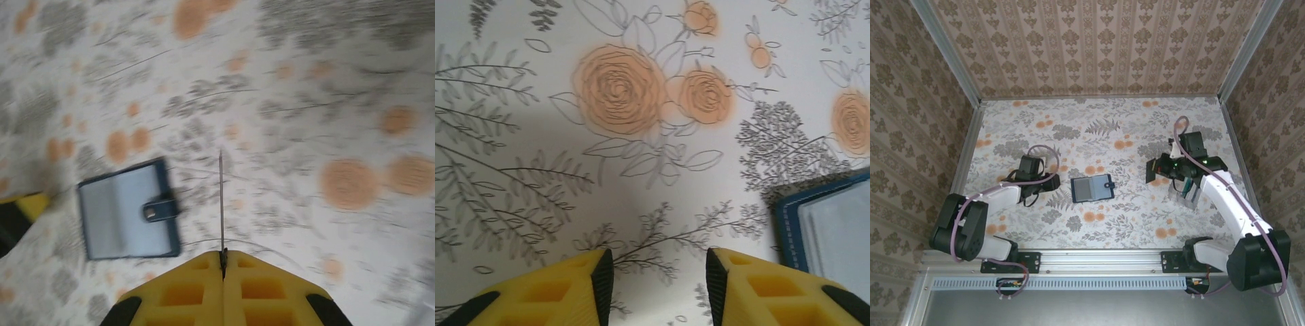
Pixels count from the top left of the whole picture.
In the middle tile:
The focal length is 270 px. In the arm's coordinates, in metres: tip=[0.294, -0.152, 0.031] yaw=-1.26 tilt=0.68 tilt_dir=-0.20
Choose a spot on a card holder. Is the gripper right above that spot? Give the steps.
Card holder: pixel (825, 225)
Spot straight below the gripper: (644, 250)
Offset right in the image ≈ 0.092 m
Offset up in the image ≈ 0.007 m
Image right, in the arm's axes = (cos(yaw), sin(yaw)) = (cos(-1.26), sin(-1.26)) = (0.306, -0.952)
Image up, in the arm's axes = (-sin(yaw), cos(yaw)) = (0.952, 0.306)
Move = offset right × image right + offset up × image up = 0.092 × (0.306, -0.952) + 0.007 × (0.952, 0.306) = (0.035, -0.085) m
New position = tip + move = (0.294, -0.152) + (0.035, -0.085) = (0.329, -0.237) m
Length of the move = √(0.035² + (-0.085)²) = 0.092 m
Lined up (within 0.02 m)? 0.092 ≥ 0.02, so no
